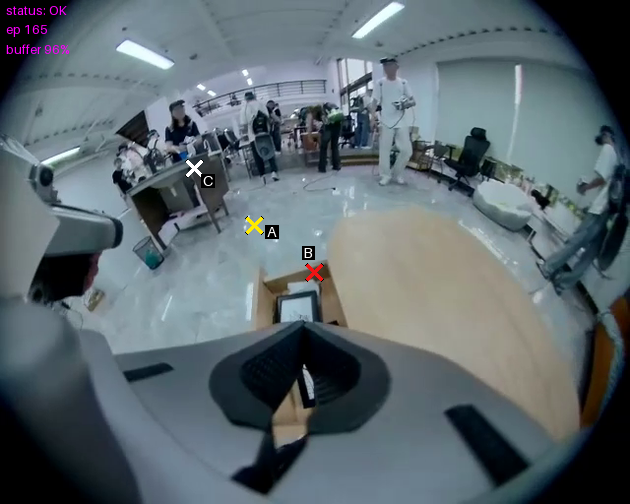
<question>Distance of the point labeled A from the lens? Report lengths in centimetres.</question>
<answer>139.6 centimetres</answer>
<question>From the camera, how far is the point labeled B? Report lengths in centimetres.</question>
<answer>38.1 centimetres</answer>
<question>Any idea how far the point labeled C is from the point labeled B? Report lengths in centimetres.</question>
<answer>134.0 centimetres</answer>
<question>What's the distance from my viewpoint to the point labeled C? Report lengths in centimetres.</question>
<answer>96.4 centimetres</answer>
